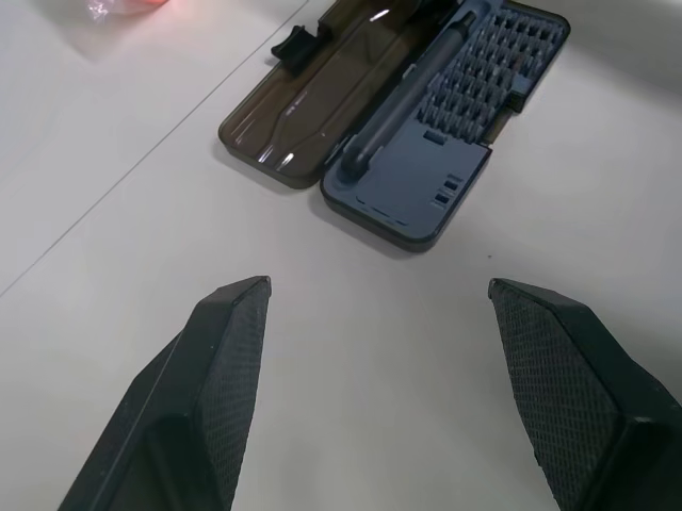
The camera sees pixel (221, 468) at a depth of 66mm.
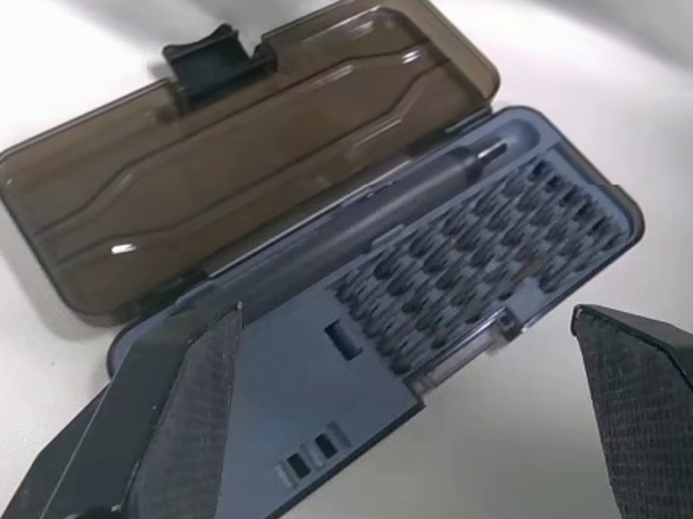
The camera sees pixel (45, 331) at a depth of 225mm.
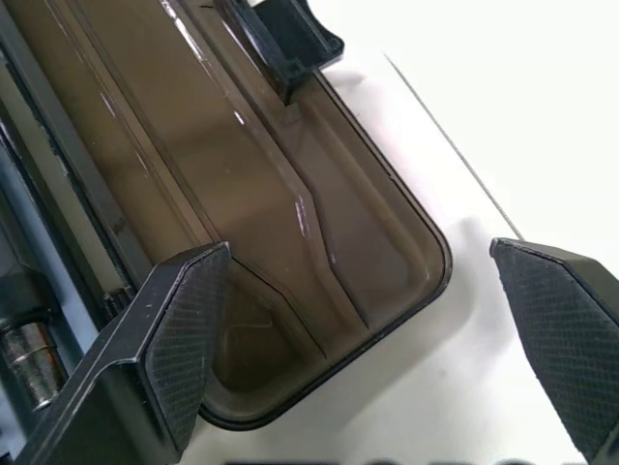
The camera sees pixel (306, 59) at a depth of 127mm.
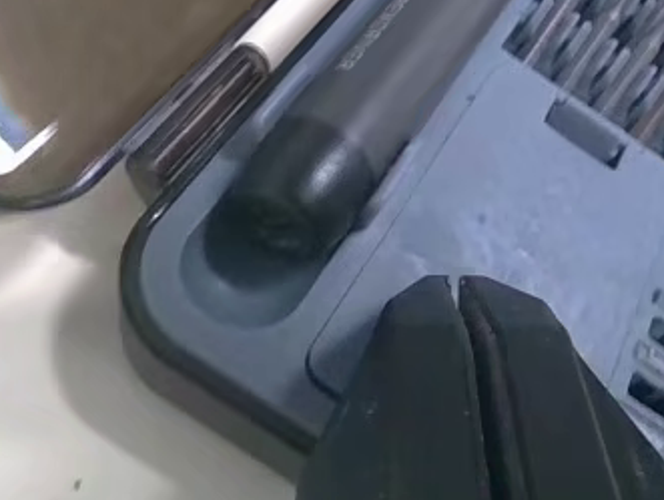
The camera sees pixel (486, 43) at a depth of 132mm.
